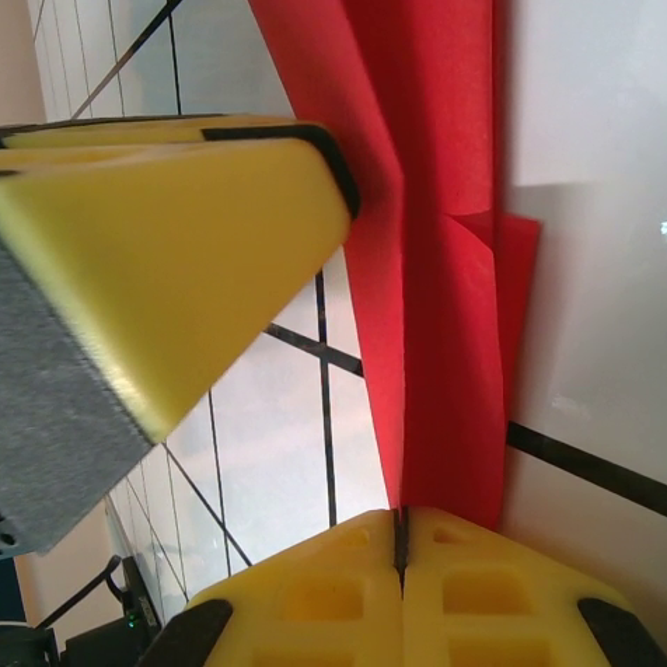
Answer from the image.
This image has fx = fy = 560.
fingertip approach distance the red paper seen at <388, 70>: 0.8 inches
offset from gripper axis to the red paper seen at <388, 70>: 0.1 inches to the left / 2.8 inches up
